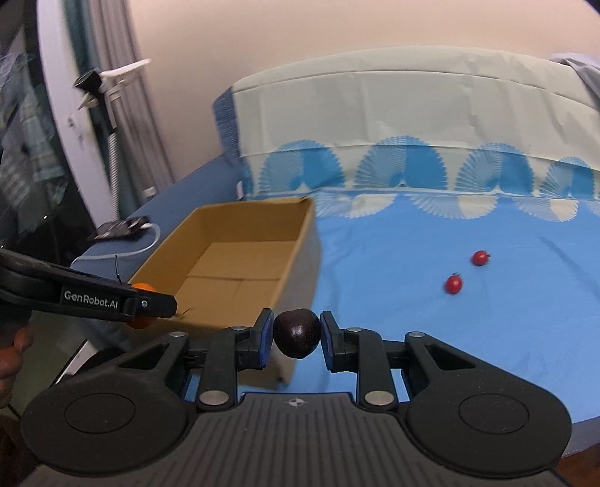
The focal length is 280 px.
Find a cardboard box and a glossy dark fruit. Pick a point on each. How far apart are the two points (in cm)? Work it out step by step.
Cardboard box: at (232, 261), depth ≈ 60.7 cm
Glossy dark fruit: at (296, 330), depth ≈ 12.2 cm
Offset in the image plane ≈ 14.4 cm
Depth offset = 60.7 − 12.2 = 48.5 cm
Straight-line distance = √(offset in the image plane² + depth offset²) = √(14.4² + 48.5²) = 50.6 cm
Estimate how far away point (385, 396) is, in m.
0.057
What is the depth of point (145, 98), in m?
0.973
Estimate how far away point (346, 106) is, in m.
0.710
